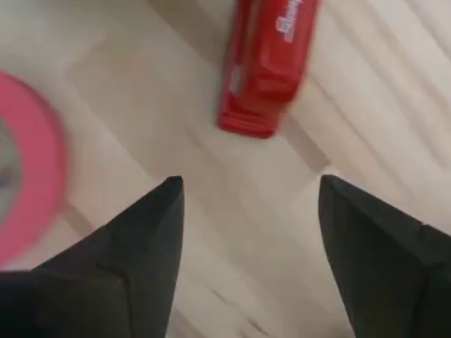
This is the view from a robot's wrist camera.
The gripper must shift which way to line up with the red stapler at column 275, row 23, left or right?

Right.

How far forward is the red-pink tape roll at column 19, row 112, measured from the fingertips along where the gripper points? Report lengths in inches.

4in.

Robot, how far forward along the gripper's pointing direction is the red stapler at column 275, row 23 from your fingertips? Report lengths in inches.

4in.

Check the wrist cam and decide if the hand goes up or down to aim at the red stapler at column 275, row 23.

Up.

